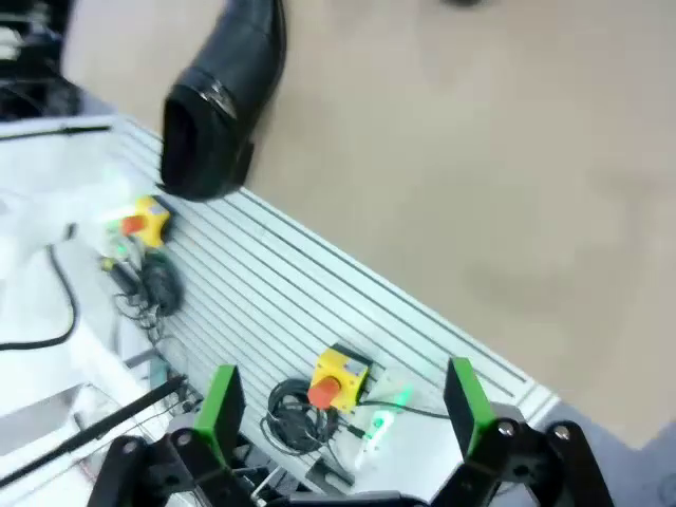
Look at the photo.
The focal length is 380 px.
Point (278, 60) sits 14.6 inches from the camera.
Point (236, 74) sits 13.8 inches from the camera.
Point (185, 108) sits 13.7 inches from the camera.
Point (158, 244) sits 28.9 inches from the camera.
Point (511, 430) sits 3.6 inches from the camera.
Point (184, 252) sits 29.8 inches from the camera.
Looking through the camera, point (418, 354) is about 21.7 inches away.
